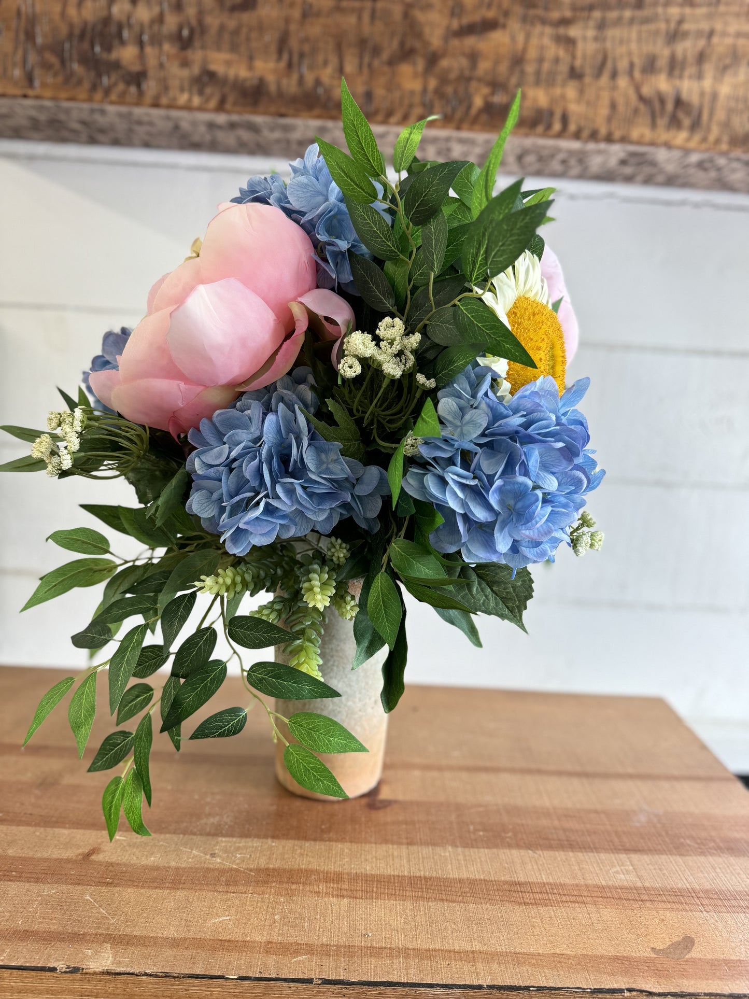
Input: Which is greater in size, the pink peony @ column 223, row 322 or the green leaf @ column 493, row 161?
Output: The pink peony
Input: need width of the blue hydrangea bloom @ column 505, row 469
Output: About 12.6 cm
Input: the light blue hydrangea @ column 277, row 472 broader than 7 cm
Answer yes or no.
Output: Yes
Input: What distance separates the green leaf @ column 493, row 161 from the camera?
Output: About 56.1 cm
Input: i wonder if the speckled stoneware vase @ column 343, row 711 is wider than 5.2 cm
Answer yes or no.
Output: Yes
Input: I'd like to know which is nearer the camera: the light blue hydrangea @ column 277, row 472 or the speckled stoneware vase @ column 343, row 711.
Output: The light blue hydrangea
